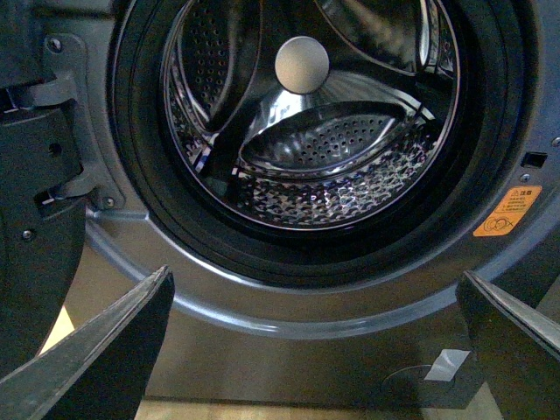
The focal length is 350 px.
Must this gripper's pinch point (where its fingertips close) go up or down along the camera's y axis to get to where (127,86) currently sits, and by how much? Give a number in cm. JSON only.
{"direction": "up", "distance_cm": 13.2}

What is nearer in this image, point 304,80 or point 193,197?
point 193,197

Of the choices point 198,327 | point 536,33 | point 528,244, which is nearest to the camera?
point 536,33

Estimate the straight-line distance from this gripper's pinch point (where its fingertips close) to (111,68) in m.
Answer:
0.29

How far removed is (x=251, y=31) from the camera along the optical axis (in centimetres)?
68.3

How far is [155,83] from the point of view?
1.051 ft

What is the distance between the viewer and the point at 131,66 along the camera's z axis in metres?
0.30

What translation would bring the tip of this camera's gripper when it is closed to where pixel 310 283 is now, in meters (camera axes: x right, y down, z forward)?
(0.027, 0.067, 0.335)

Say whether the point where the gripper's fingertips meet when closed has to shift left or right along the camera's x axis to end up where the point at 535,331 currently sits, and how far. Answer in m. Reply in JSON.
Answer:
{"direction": "right", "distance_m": 0.043}

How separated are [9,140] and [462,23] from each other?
1.222 ft

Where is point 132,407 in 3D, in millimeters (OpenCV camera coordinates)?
(-34, 45, 80)

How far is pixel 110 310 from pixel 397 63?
0.71 m

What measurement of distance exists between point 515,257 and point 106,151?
0.45 meters

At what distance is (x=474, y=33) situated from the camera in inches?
11.08

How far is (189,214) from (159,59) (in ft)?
0.54

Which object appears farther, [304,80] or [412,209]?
[304,80]

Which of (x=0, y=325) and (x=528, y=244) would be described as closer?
(x=0, y=325)

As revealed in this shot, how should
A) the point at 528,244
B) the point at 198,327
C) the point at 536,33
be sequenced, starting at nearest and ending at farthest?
the point at 536,33, the point at 528,244, the point at 198,327

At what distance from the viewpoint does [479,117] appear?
319 millimetres

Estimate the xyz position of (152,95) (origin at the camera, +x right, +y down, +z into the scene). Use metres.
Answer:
(-0.120, -0.112, 0.326)

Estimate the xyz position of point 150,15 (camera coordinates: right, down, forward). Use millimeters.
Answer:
(-103, -158, 274)

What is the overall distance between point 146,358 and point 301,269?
0.35 m

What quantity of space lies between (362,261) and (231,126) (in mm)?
452

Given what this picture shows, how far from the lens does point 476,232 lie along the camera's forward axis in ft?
1.23

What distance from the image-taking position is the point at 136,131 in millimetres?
329

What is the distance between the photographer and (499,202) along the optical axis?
0.35m

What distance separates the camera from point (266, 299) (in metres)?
0.44
